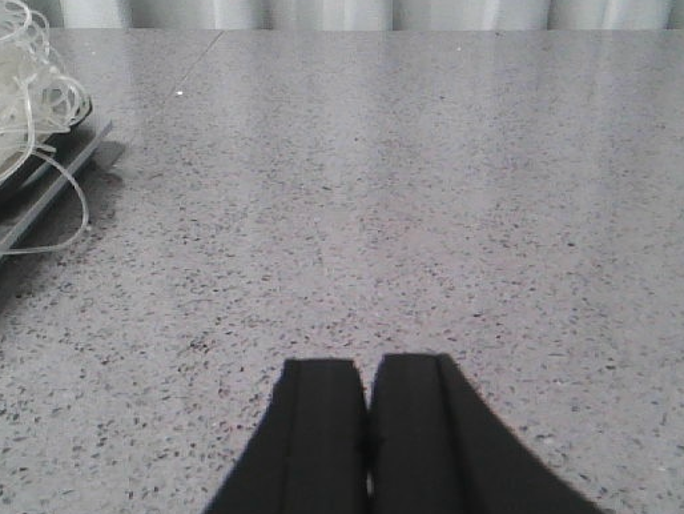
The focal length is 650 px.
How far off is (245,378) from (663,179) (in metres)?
0.258

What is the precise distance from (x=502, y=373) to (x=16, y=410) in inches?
6.27

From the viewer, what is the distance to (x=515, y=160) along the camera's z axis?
14.81 inches

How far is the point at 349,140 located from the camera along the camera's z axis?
1.325ft

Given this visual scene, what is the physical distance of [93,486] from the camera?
0.190m

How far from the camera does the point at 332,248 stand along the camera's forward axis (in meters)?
0.296

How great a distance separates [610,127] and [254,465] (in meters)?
0.400

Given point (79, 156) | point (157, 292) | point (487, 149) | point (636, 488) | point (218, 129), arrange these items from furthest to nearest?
point (218, 129), point (487, 149), point (79, 156), point (157, 292), point (636, 488)

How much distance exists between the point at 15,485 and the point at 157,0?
0.586m

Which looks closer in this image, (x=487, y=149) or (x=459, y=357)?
(x=459, y=357)

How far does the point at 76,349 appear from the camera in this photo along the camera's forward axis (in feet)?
0.786

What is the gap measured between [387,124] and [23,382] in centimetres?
27.6

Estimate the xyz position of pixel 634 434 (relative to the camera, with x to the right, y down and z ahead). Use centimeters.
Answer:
(8.9, 5.4, 20.3)

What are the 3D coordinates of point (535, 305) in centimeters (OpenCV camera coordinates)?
(7.6, 1.9, 25.9)

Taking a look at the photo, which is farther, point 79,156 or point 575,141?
point 575,141

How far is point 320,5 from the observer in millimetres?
663

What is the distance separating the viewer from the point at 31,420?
0.212 metres

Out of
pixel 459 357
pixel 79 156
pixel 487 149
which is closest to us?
pixel 459 357

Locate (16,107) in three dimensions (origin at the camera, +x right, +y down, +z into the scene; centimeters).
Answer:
(-14.3, -6.6, 28.9)

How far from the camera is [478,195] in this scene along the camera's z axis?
13.36 inches

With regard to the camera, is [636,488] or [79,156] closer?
[636,488]

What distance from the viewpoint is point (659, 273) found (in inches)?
10.89

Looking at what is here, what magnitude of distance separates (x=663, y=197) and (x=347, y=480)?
0.308 meters
